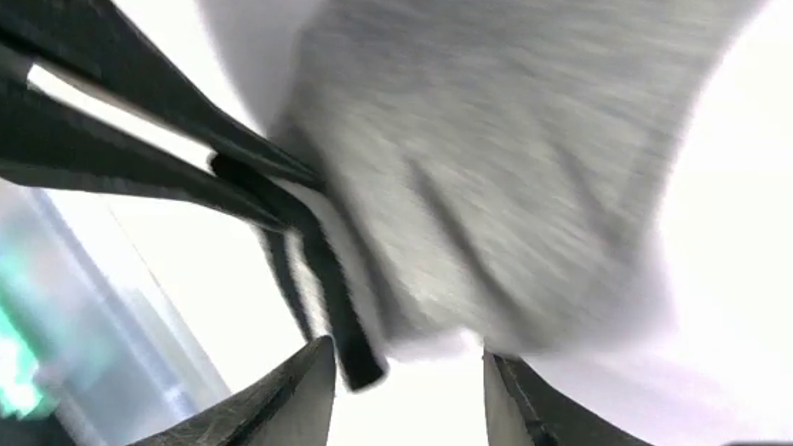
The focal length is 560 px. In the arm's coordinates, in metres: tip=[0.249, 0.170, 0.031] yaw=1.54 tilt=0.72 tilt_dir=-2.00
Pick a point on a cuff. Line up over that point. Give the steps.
Cuff: pixel (372, 277)
Going straight down, the gripper lands at: (443, 320)
Offset right in the image ≈ -0.024 m
Offset up in the image ≈ 0.007 m
Image right, in the arm's axes = (cos(yaw), sin(yaw)) = (cos(1.54), sin(1.54)) = (0.031, 1.000)
Image up, in the arm's axes = (-sin(yaw), cos(yaw)) = (-1.000, 0.031)
Move = offset right * image right + offset up * image up = -0.024 * (0.031, 1.000) + 0.007 * (-1.000, 0.031) = (-0.008, -0.024) m
Target = tip + move = (0.249, 0.170) + (-0.008, -0.024) = (0.241, 0.146) m
Length of the move = sqrt((-0.008)^2 + (-0.024)^2) = 0.025 m
Lined up before moving (within 0.02 m)? 0.025 >= 0.02, so no
